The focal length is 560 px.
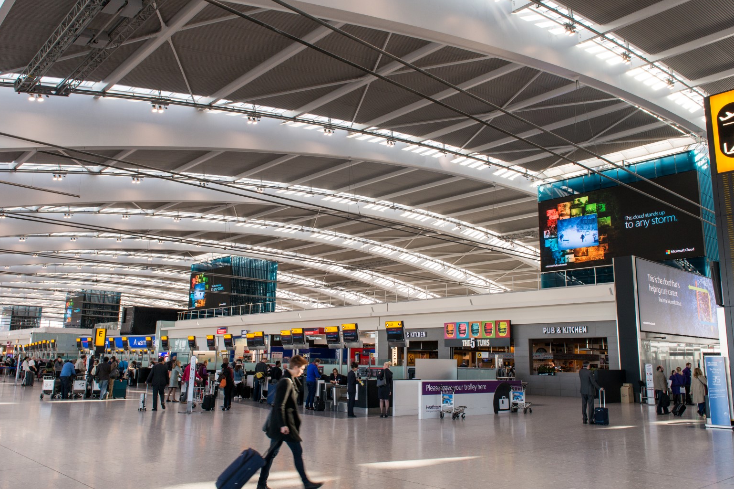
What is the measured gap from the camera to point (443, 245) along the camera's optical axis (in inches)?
1412

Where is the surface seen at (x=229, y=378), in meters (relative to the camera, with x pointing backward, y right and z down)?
(-15.91, -3.88, 3.77)

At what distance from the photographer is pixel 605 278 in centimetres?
2323

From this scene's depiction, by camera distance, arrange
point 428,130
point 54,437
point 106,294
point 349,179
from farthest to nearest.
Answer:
1. point 106,294
2. point 349,179
3. point 428,130
4. point 54,437

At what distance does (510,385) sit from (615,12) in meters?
10.1

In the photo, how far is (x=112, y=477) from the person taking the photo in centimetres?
637

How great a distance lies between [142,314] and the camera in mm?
47465

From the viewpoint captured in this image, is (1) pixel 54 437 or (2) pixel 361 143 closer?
(1) pixel 54 437

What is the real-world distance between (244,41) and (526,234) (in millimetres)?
22959

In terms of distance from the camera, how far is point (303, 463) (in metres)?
5.95

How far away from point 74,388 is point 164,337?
20.7 metres

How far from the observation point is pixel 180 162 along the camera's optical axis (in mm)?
21551

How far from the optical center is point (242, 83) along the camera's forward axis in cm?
1511

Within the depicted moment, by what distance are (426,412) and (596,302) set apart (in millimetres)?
10883

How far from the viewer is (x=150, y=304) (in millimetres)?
75867

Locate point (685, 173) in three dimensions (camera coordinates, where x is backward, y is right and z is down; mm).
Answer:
(-19843, 11237, -2502)

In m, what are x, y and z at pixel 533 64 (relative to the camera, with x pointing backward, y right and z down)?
(-13.81, 4.07, -4.39)

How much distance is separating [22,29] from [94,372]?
36.7 ft

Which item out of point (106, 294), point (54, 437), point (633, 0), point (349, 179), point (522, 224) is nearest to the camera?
point (54, 437)

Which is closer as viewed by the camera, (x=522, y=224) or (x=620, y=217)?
(x=620, y=217)

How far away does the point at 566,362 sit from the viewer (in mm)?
24188

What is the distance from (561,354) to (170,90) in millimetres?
18542
